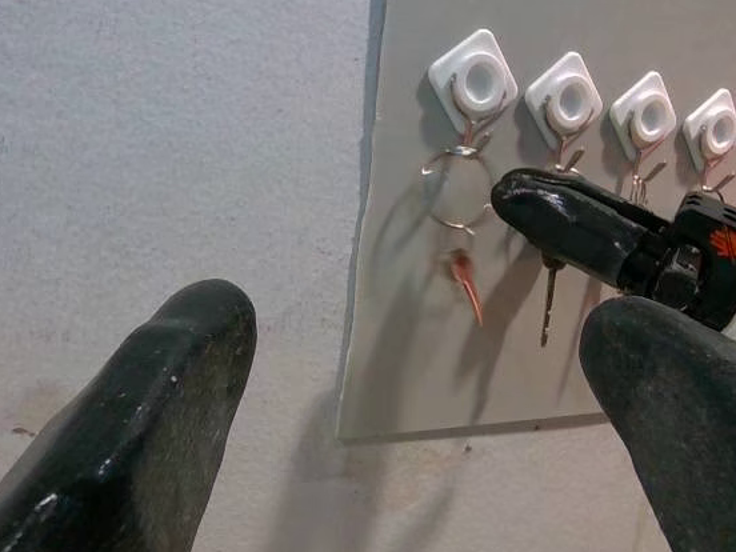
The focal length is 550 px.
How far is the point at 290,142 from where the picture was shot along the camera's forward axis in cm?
25.2

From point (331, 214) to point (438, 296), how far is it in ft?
0.253

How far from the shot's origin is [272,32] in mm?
238

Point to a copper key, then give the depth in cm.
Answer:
(466, 286), 30.2 cm

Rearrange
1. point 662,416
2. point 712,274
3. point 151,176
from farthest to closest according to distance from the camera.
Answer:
point 151,176 > point 712,274 > point 662,416

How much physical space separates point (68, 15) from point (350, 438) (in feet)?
0.788

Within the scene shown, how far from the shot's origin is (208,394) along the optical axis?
77mm

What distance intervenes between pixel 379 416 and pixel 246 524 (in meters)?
0.093

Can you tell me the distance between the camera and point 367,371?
0.297 m

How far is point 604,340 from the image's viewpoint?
0.307ft

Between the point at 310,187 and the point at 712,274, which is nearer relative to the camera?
the point at 712,274

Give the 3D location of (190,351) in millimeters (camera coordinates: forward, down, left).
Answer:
(72, 10, 24)

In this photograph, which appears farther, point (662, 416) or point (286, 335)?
point (286, 335)

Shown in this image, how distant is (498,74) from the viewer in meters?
0.269

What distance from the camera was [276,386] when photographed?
0.282 meters

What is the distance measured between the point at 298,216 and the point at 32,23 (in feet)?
0.422

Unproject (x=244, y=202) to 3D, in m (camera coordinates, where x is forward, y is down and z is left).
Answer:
(0.251, -0.034, 0.057)

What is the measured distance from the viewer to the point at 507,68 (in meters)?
0.273

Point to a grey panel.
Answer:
[642, 2]
